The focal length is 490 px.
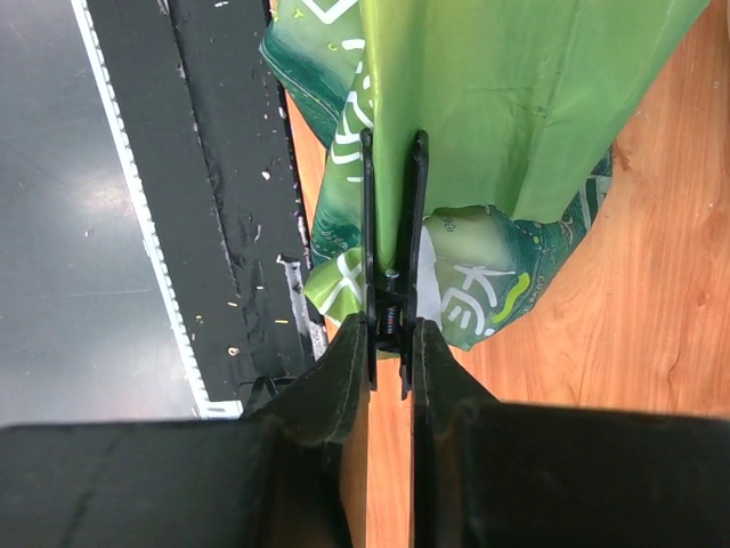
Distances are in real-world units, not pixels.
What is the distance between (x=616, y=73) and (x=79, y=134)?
355mm

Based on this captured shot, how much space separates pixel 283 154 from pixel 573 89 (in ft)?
0.741

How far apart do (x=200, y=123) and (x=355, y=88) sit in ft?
0.713

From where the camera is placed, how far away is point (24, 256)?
16.26 inches

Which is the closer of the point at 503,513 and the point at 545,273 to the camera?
the point at 503,513

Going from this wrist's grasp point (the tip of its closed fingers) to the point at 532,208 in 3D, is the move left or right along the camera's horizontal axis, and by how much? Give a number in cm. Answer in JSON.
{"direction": "right", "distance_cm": 5.5}

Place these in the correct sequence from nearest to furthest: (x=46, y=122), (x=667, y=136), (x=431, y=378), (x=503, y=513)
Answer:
(x=503, y=513), (x=431, y=378), (x=667, y=136), (x=46, y=122)

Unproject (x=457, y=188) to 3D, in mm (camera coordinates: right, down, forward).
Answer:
(32, -29, 165)

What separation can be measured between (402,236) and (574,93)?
0.065m

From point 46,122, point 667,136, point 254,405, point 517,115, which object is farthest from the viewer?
point 254,405

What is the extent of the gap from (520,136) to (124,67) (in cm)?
28.8

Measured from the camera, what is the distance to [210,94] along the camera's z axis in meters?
0.323

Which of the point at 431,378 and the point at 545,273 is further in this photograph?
the point at 545,273

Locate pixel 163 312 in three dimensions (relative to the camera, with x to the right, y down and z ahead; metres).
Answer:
(-0.163, 0.031, 0.405)

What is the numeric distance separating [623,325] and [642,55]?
241 mm

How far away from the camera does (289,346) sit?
39.4 cm

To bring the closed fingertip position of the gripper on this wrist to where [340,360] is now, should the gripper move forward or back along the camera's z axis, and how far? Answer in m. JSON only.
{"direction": "back", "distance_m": 0.043}

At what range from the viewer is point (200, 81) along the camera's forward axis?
1.055 ft

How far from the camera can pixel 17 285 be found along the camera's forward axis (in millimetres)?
428

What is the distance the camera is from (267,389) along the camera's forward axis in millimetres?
407

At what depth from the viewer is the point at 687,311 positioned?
0.312 m

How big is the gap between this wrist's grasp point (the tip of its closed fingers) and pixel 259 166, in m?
0.221

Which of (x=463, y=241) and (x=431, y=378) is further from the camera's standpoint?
(x=463, y=241)

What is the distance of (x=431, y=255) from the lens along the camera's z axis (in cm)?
17.7

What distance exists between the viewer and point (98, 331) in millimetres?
429

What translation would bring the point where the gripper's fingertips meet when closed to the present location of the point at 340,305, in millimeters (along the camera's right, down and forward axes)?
(-10, -6, 34)

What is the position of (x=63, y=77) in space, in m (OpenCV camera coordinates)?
(-0.205, -0.134, 0.340)
